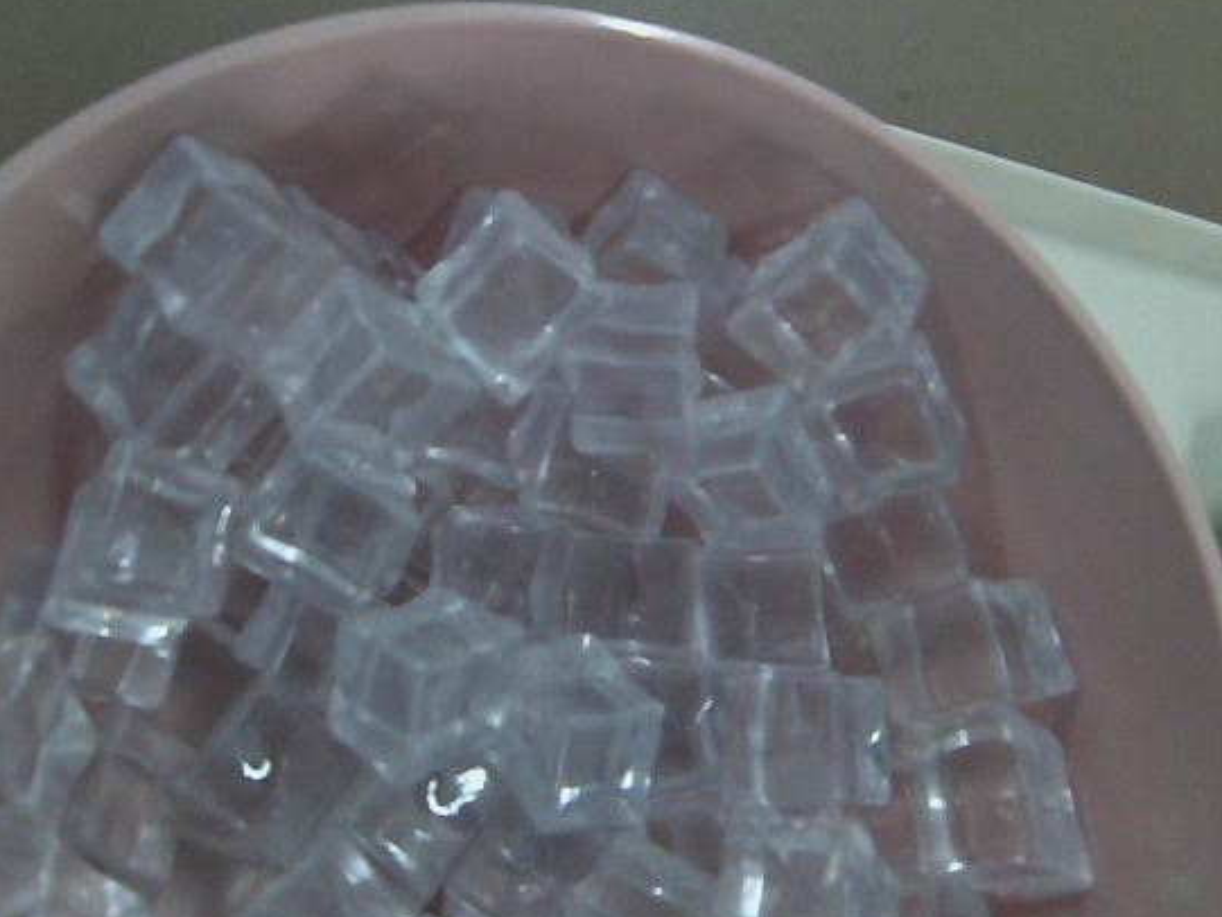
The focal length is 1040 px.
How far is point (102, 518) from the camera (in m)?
0.157
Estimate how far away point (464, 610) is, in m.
0.170
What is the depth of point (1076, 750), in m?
0.180
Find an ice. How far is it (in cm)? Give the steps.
Position in the image: (419, 669)
Endpoints: (387, 775), (443, 589)
Apparent size = √((443 − 387)² + (775 − 589)²) = 194 px
Actual size ≈ 3.0 cm
Distance from the camera = focal length × actual size ÷ apparent size = 1040 × 3.0 ÷ 194 = 16.1 cm
